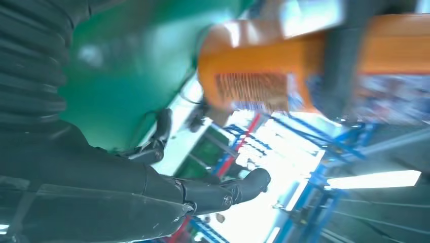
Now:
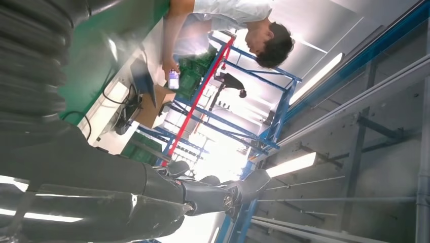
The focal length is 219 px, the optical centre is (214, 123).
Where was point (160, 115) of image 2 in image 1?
[234, 114]
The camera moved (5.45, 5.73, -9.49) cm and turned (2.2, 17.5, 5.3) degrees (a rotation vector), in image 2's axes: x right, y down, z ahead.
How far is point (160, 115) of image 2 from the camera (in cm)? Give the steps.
Same point in image 1: (234, 114)
Lens distortion: small
Without the rotation = (234, 114) rotated by (-2.2, -17.5, -5.3) degrees = (166, 124)
Parallax in y = 124 - 115 = 9 px, too small to triangulate
Depth by eye ≈ 129.9 cm
